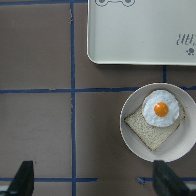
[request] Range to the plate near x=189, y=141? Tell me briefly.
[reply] Roughly 49.1 cm.
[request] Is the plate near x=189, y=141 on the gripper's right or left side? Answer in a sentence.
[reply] For the plate near x=189, y=141, it's right.
